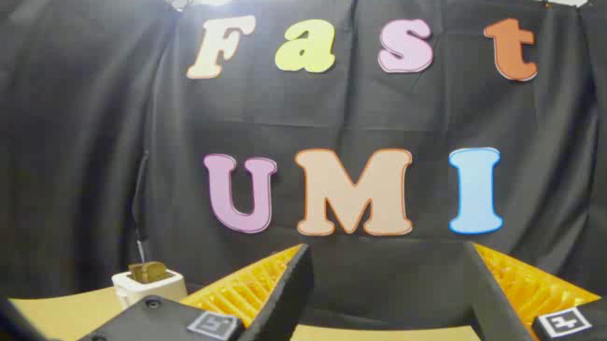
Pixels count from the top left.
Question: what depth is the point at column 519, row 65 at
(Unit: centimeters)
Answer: 80.8 centimeters

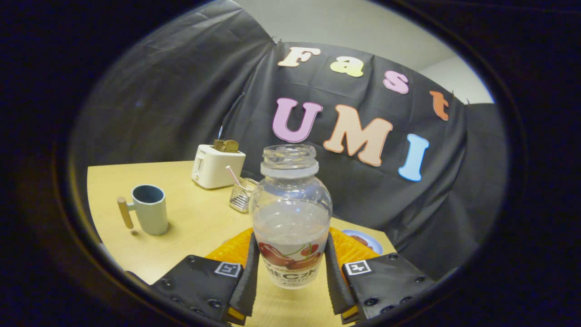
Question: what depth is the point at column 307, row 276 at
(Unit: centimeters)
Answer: 10.9 centimeters

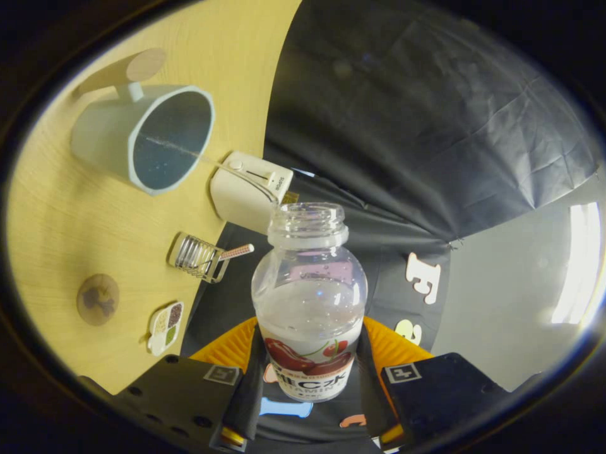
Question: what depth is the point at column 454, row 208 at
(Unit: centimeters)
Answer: 103.8 centimeters

